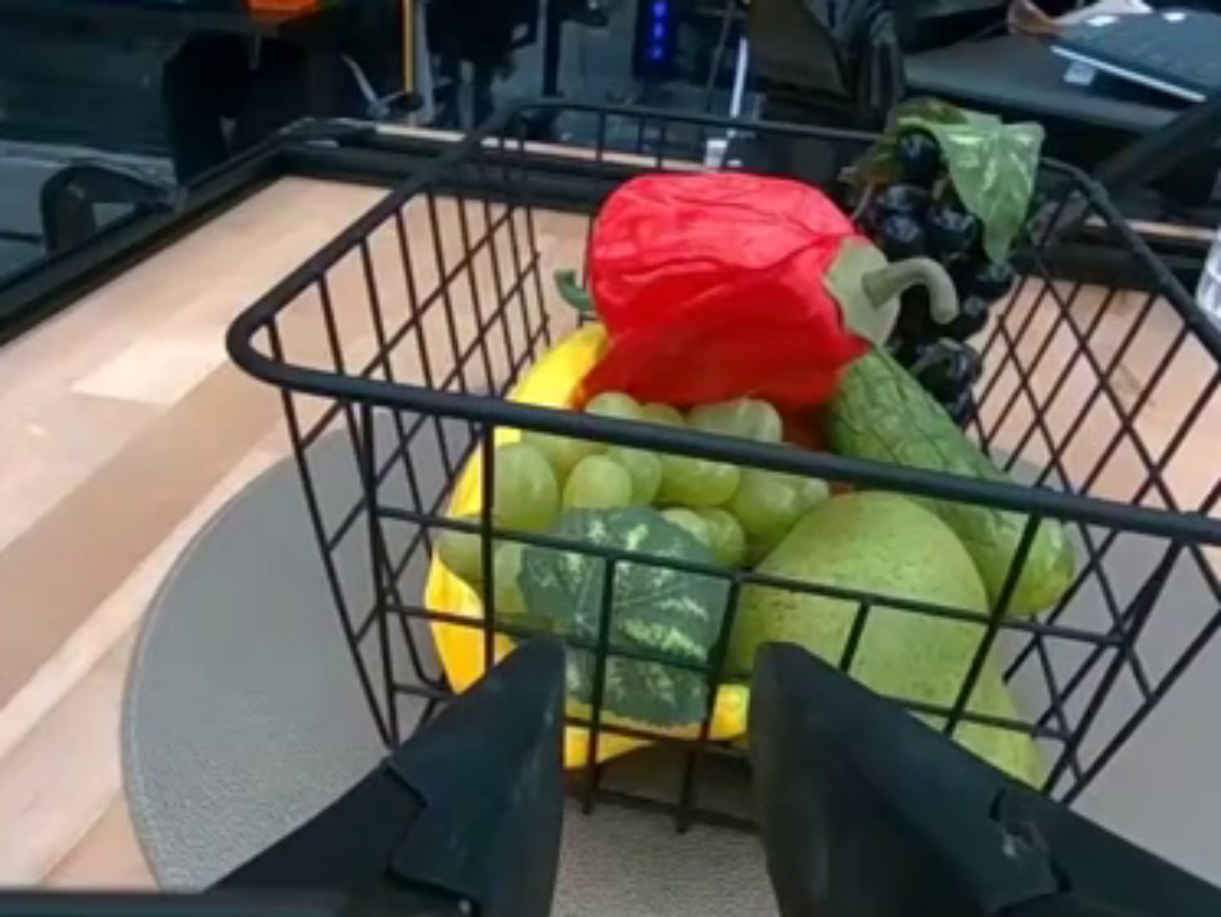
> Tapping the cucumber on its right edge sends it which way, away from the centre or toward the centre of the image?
toward the centre
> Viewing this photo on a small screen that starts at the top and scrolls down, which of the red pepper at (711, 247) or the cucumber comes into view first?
the red pepper
